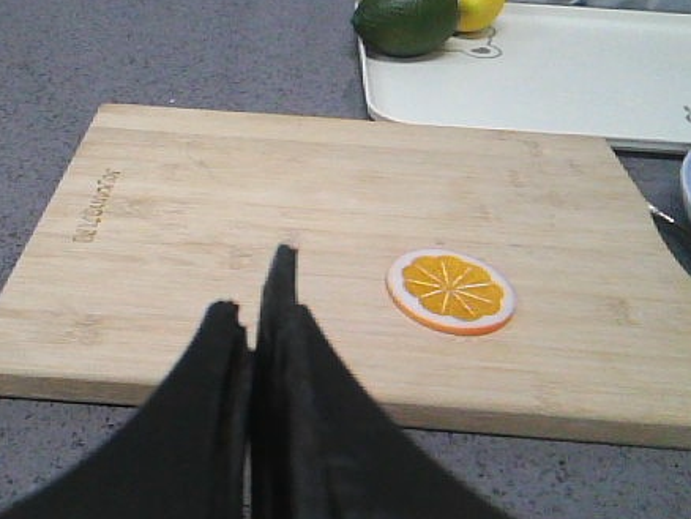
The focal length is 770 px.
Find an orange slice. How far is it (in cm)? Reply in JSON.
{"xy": [445, 289], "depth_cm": 35.8}
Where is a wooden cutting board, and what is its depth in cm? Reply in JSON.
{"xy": [175, 202], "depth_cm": 41.4}
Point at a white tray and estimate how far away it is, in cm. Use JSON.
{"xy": [652, 82], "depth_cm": 61.6}
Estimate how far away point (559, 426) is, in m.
0.31
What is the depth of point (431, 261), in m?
0.38
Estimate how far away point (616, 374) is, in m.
0.32
